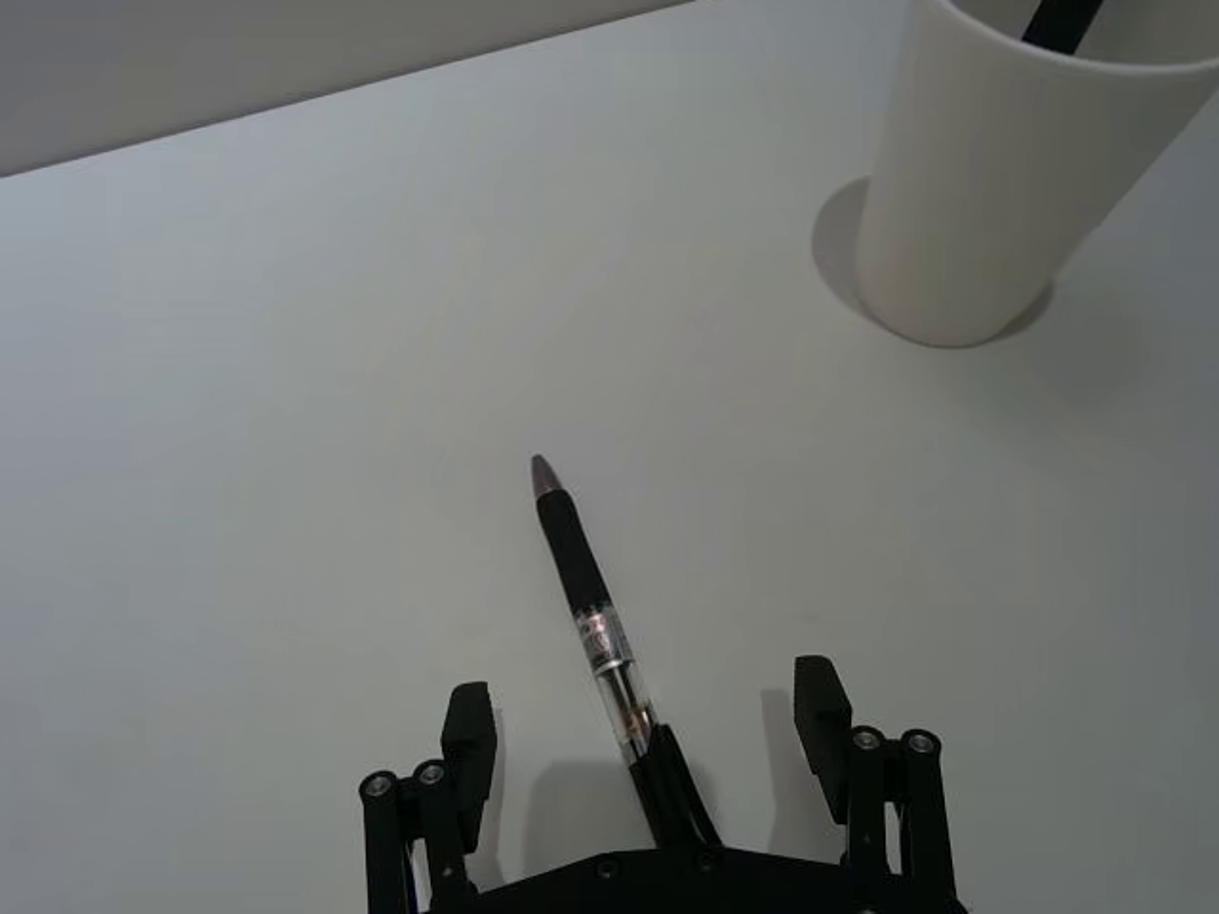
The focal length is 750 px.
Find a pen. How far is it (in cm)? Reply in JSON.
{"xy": [599, 627], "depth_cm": 23.3}
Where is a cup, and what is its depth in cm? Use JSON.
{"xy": [1014, 143], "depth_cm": 20.6}
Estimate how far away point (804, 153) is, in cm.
34.7
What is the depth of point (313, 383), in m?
0.287
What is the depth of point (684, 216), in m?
0.326
